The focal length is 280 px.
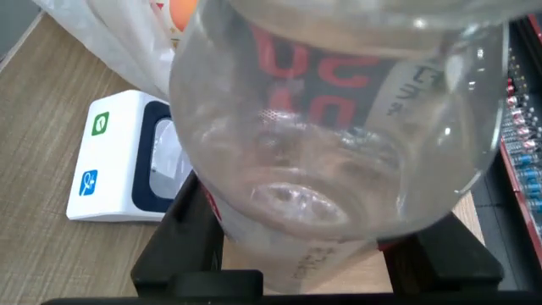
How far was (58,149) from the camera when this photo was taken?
0.676ft

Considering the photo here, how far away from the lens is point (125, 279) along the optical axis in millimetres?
226

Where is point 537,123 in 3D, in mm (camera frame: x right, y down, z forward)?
(728, -76, 747)

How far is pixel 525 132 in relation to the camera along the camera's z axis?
754mm

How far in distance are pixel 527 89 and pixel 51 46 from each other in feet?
3.472

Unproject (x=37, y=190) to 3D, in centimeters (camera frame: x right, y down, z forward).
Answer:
(-16.2, 2.7, 19.0)

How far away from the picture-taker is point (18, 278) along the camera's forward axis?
17.3 cm

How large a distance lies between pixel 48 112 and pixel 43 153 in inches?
1.26

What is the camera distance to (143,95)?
0.205 metres

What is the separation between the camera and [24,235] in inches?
7.06

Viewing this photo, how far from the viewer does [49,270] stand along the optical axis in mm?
187

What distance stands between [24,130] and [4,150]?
0.059ft

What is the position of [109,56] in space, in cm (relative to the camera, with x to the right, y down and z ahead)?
(-12.3, -7.3, 21.0)

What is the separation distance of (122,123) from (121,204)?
0.060 m

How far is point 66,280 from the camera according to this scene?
19.3 centimetres

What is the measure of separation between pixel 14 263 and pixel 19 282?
0.013 meters

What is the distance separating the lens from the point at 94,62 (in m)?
0.240

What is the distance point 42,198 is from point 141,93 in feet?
0.331
